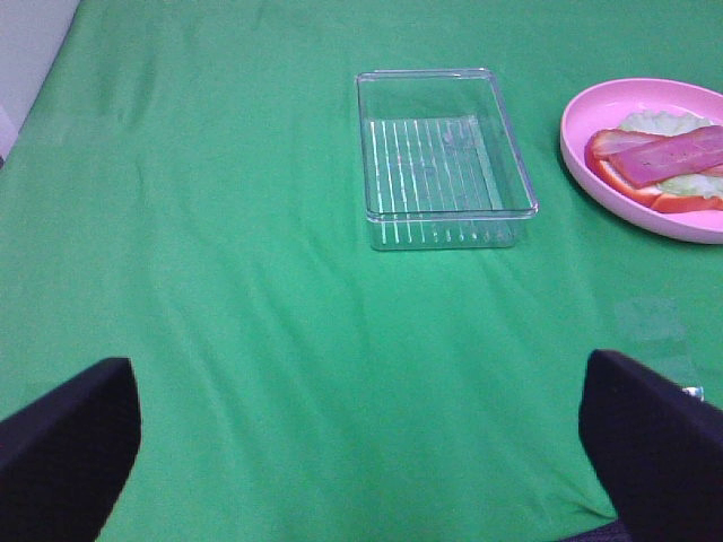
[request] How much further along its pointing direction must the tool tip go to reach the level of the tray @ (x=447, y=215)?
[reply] ~30.8cm
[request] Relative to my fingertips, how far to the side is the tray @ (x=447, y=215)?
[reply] right: 7.3cm
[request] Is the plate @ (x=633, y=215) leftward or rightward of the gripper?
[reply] right
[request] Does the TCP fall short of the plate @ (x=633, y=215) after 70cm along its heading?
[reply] no
